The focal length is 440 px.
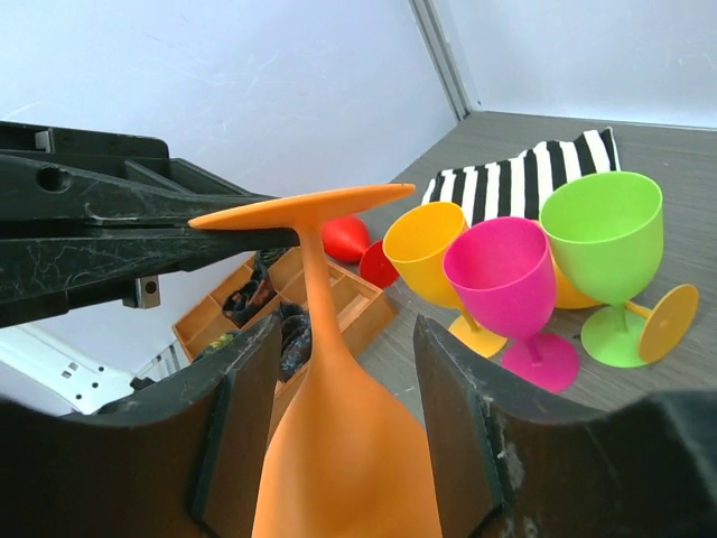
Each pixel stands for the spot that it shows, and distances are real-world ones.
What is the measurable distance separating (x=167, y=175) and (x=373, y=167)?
0.743 m

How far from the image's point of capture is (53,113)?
2.037 ft

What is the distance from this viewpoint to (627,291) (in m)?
0.342

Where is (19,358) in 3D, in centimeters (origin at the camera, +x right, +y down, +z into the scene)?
(-33.6, 8.5, 43.9)

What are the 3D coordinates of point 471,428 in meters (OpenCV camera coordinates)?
(0.021, 0.027, 0.077)

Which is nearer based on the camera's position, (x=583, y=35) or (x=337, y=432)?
(x=337, y=432)

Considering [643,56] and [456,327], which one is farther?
[643,56]

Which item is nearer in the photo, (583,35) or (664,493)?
(664,493)

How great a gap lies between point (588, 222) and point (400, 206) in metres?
0.428

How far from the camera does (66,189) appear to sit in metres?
0.139

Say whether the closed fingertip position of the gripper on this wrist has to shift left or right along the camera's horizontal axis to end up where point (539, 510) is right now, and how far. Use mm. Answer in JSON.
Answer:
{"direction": "right", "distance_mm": 27}

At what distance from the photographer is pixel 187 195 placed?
151mm

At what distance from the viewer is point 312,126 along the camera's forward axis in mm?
811

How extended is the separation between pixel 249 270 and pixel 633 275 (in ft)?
2.050

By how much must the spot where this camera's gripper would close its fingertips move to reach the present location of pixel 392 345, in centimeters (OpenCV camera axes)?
(5.3, 7.4, 41.3)

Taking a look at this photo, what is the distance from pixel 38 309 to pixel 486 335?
1.432 ft

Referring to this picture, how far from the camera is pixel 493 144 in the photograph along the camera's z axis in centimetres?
78.3

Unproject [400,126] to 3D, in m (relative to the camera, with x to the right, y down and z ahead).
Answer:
(0.098, -0.302, 0.899)

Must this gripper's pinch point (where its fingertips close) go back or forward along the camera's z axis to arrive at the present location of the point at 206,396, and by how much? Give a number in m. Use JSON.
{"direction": "back", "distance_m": 0.069}

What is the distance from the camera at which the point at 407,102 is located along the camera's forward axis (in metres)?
0.888

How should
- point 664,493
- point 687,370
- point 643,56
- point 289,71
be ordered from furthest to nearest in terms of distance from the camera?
point 289,71 > point 643,56 > point 687,370 > point 664,493

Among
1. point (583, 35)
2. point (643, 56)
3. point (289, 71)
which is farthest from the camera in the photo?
point (289, 71)

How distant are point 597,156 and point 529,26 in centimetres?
25.2

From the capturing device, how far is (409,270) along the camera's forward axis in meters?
0.404

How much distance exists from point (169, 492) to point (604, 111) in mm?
801

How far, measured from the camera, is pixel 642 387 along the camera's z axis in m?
0.382

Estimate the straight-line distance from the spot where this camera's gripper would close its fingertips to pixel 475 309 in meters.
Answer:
0.232
